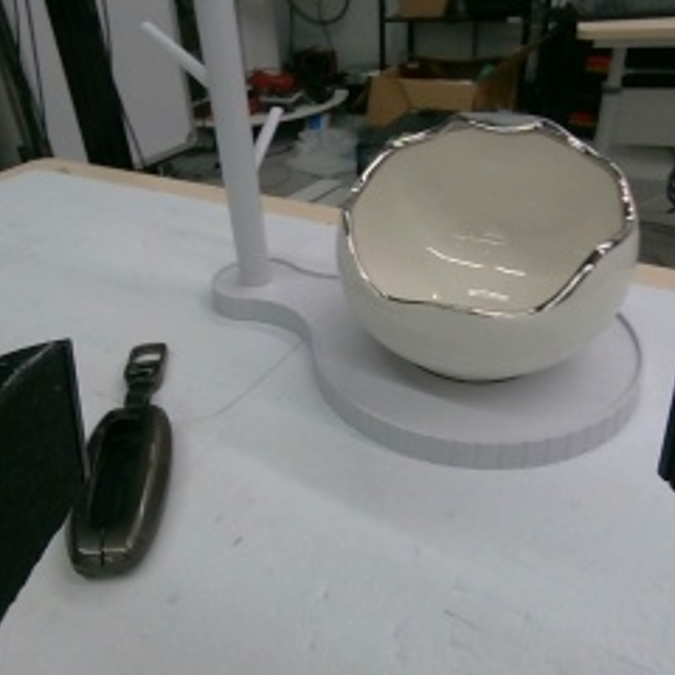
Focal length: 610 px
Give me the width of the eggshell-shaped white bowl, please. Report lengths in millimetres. 125
